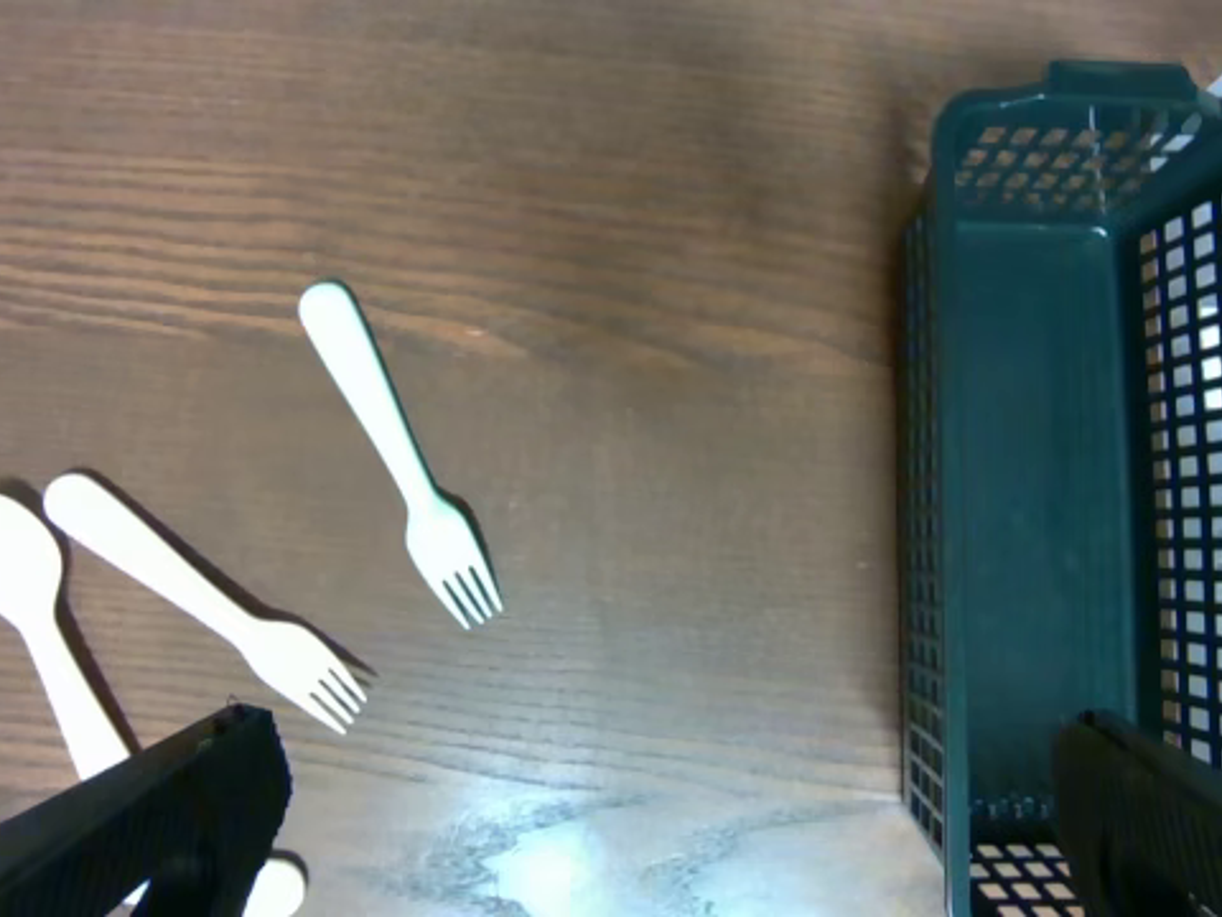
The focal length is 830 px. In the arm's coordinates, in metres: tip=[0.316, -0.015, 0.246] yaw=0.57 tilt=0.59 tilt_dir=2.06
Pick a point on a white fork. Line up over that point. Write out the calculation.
White fork: pixel (444, 548)
Spot straight below the gripper: (621, 617)
Gap right in the picture: about -0.073 m
Gap up in the picture: about 0.028 m
Picture right, in the arm's axes = (cos(yaw), sin(yaw)) = (cos(0.57), sin(0.57)) = (0.842, 0.540)
Picture up, in the arm's axes = (-sin(yaw), cos(yaw)) = (-0.540, 0.842)
Move = gap right * picture right + gap up * picture up = -0.073 * (0.842, 0.540) + 0.028 * (-0.540, 0.842) = (-0.077, -0.016) m
Goal = tip + move = (0.316, -0.015) + (-0.077, -0.016) = (0.239, -0.031) m
Length of the move = sqrt((-0.077)^2 + (-0.016)^2) = 0.079 m
Lined up before the move (within 0.02 m)? 0.079 >= 0.02, so no
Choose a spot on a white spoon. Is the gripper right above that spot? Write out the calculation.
White spoon: pixel (8, 546)
Spot straight below the gripper: (621, 617)
Gap right in the picture: about -0.253 m
Gap up in the picture: about 0.027 m
Picture right, in the arm's axes = (cos(yaw), sin(yaw)) = (cos(0.57), sin(0.57)) = (0.842, 0.540)
Picture up, in the arm's axes = (-sin(yaw), cos(yaw)) = (-0.540, 0.842)
Move = gap right * picture right + gap up * picture up = -0.253 * (0.842, 0.540) + 0.027 * (-0.540, 0.842) = (-0.228, -0.114) m
Goal = tip + move = (0.316, -0.015) + (-0.228, -0.114) = (0.088, -0.129) m
Length of the move = sqrt((-0.228)^2 + (-0.114)^2) = 0.255 m
Lined up (within 0.02 m)? 0.255 >= 0.02, so no
